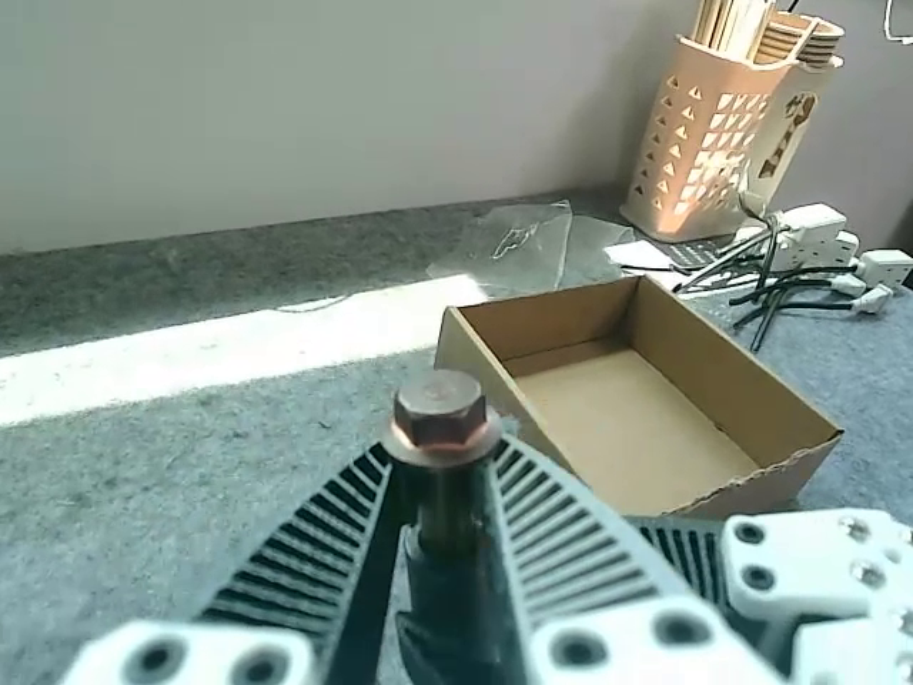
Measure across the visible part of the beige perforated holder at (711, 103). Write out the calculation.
Real size ≈ 15.3 cm
Edge pixels: (669, 240), (732, 60)
Apparent size = √((732 - 669)² + (240 - 60)²) = 191 px
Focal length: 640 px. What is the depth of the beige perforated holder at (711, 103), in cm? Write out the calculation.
Depth = focal length · real size / apparent size = 640 · 15.3 / 191 = 51.3 cm
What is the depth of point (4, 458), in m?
0.290
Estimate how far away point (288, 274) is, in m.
0.444
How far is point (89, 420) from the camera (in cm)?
31.6
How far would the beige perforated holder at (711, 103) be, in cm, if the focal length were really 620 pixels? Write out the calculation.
Depth = focal length · real size / apparent size = 620 · 15.3 / 191 = 49.7 cm
